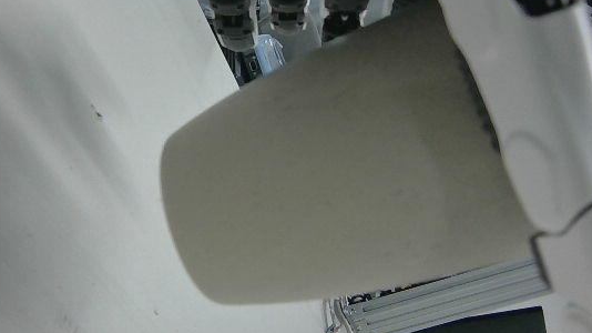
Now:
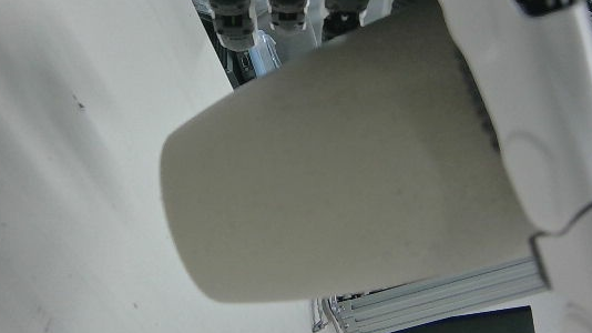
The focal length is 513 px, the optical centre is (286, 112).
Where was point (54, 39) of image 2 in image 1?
[72, 49]
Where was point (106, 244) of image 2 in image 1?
[127, 252]
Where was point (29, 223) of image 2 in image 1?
[53, 233]
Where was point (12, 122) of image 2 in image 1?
[34, 133]
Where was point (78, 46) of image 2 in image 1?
[94, 55]
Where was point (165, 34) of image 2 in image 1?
[176, 41]
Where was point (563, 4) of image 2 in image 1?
on the gripper
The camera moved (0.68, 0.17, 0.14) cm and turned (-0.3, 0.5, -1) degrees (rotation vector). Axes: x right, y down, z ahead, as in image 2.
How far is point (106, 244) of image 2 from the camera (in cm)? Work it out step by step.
In image 1: (127, 252)
Lens distortion: small
Corrected for the turn = (127, 252) rotated by (0.3, -0.5, 1) degrees = (120, 247)
Disparity in x = 120 − 106 = 14 px
Pixels from centre = 120 − 286 = -166 px
Depth = (focal length × move right − pixels from centre × move ahead) / disparity = (513 × 0.68 − (-166) × 0.14) / 14 = (348.84 − (-23.24)) / 14 = 372.08 / 14 = 26.6 cm
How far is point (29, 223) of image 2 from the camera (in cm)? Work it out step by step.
In image 1: (53, 233)
Lens distortion: small
Corrected for the turn = (53, 233) rotated by (0.3, -0.5, 1) degrees = (46, 227)
Disparity in x = 46 − 29 = 17 px
Pixels from centre = 46 − 286 = -240 px
Depth = (focal length × move right − pixels from centre × move ahead) / disparity = (513 × 0.68 − (-240) × 0.14) / 17 = (348.84 − (-33.6)) / 17 = 382.44 / 17 = 22.5 cm
